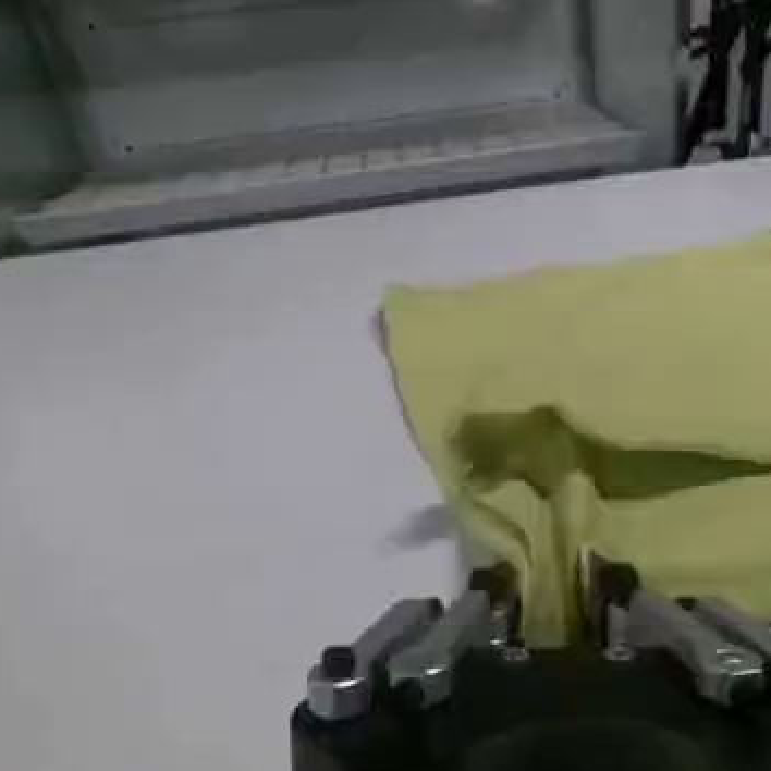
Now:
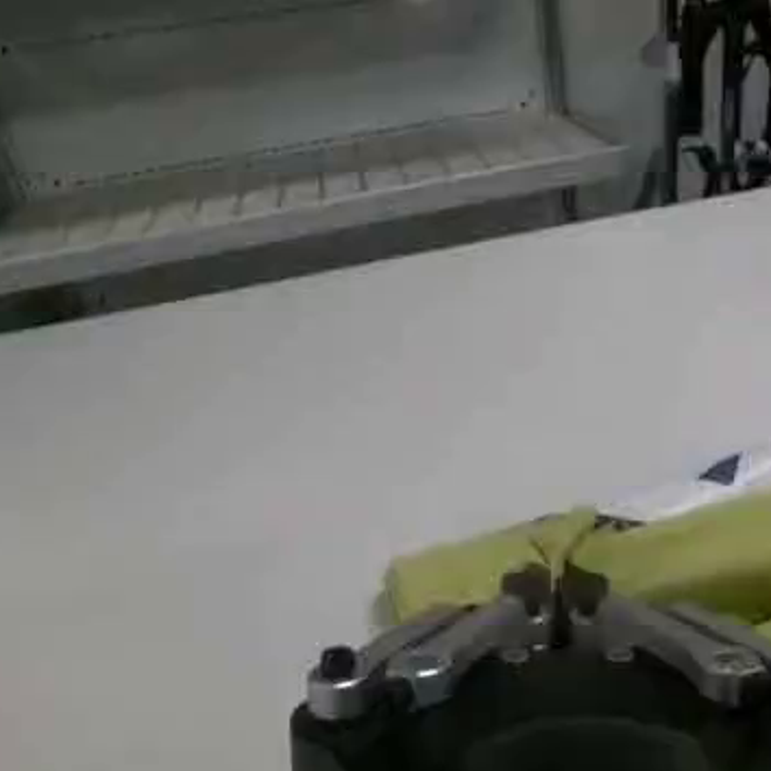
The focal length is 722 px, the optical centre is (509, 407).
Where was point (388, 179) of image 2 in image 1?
[425, 153]
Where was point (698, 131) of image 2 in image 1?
[721, 126]
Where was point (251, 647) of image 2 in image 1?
[267, 434]
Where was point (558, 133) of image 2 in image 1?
[586, 121]
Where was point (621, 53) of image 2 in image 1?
[644, 45]
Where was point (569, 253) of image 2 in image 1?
[561, 204]
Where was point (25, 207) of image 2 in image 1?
[100, 167]
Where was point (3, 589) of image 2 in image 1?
[89, 400]
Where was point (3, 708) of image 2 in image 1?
[91, 461]
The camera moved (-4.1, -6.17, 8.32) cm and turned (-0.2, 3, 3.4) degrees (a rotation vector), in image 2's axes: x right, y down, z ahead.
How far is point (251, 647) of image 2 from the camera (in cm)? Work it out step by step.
Same point in image 1: (267, 434)
Lens distortion: small
With the camera's turn undone = (267, 434) rotated by (0.2, -3, -3.4) degrees = (226, 448)
Shift in y = 448 − 647 = -199 px
Pixels from centre = 448 − 407 = 41 px
Depth = (focal length × move down − pixels from centre × move ahead) / shift = (722 × (-6.17) − 41 × 8.32) / (-199) = (-4454.74 − 341.12) / (-199) = -4795.86 / (-199) = 24.1 cm
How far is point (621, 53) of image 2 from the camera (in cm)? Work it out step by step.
Same point in image 1: (644, 45)
Lens distortion: small
With the camera's turn undone = (644, 45) rotated by (0.2, -3, -3.4) degrees = (584, 38)
Shift in x = 584 − 621 = -37 px
Pixels from centre = 584 − 509 = 75 px
Depth = (focal length × move right − pixels from centre × move ahead) / shift = (722 × (-4.1) − 75 × 8.32) / (-37) = (-2960.2 − 624) / (-37) = -3584.2 / (-37) = 96.9 cm
